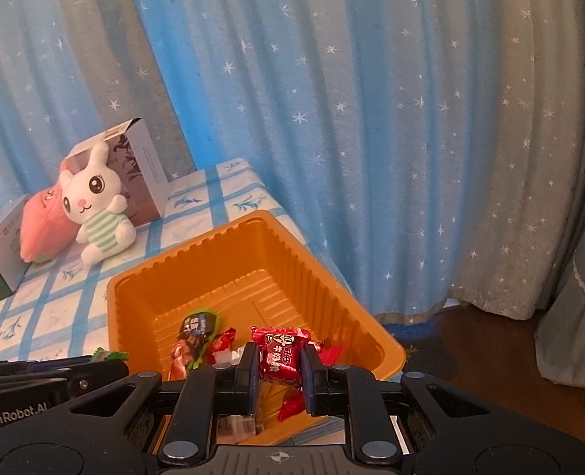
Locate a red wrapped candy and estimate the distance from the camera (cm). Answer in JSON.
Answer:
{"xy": [279, 354], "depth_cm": 13.4}

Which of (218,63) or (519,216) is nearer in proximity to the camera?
(218,63)

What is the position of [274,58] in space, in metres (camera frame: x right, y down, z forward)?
(-0.035, -0.387, 0.661)

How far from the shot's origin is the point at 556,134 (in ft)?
2.316

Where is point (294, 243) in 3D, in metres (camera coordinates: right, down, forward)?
(0.002, 0.006, 0.348)

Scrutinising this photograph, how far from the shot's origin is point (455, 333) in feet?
3.690

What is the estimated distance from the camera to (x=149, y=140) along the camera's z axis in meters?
0.642

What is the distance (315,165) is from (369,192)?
5.90 inches

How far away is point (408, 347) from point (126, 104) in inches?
45.03

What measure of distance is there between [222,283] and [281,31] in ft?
1.786

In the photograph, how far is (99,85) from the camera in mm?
608

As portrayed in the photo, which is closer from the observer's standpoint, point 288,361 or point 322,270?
point 288,361

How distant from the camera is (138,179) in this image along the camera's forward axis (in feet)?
1.833

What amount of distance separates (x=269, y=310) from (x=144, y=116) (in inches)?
22.23

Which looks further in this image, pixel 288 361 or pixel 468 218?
pixel 468 218

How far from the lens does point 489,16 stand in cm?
59.8

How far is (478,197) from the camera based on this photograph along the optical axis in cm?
91.1

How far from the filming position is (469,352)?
105.1 cm
